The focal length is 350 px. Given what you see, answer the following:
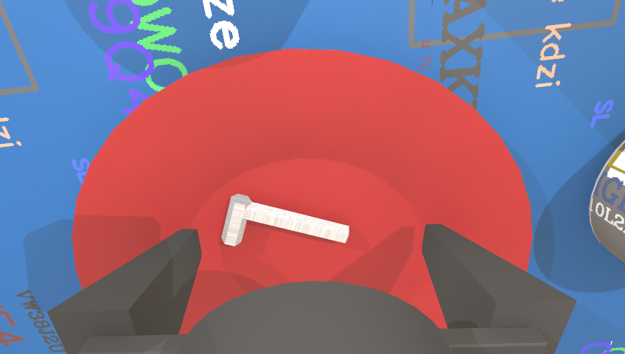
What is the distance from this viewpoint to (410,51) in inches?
5.15

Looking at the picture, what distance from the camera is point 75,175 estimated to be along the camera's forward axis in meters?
0.148

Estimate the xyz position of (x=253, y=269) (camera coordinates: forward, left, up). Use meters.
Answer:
(0.167, 0.028, -0.045)

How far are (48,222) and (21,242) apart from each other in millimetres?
19

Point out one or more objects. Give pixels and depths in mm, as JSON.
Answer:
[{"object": "plate", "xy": [305, 161], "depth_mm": 144}, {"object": "hex key", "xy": [278, 218], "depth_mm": 146}]

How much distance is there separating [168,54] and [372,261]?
126 mm

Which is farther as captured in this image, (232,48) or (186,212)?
(186,212)

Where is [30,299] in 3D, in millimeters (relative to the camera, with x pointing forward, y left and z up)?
(176, 144, -63)

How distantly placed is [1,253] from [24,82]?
0.088 m

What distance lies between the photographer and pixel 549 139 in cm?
14.8

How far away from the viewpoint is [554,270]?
179 millimetres

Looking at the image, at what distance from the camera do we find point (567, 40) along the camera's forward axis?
0.430ft

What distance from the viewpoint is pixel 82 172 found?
0.147m

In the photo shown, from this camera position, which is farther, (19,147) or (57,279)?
(57,279)

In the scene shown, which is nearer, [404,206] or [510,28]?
[510,28]

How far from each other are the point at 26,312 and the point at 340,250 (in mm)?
166

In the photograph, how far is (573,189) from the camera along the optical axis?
15.9cm

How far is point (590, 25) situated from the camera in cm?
12.9
